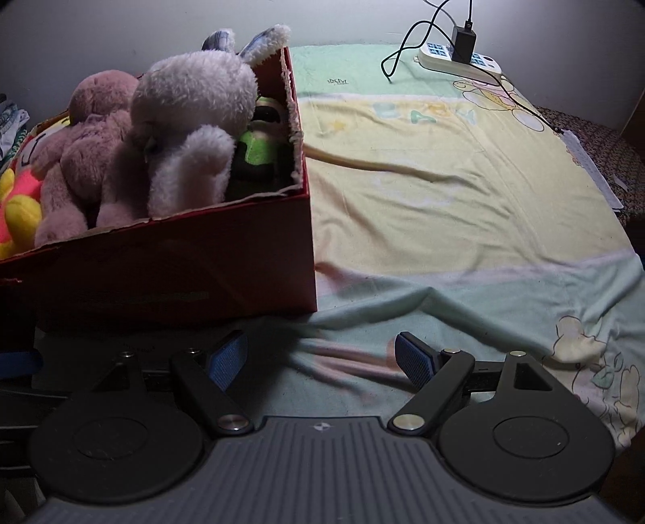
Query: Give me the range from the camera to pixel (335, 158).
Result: 12.3 in
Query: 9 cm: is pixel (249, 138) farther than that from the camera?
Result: yes
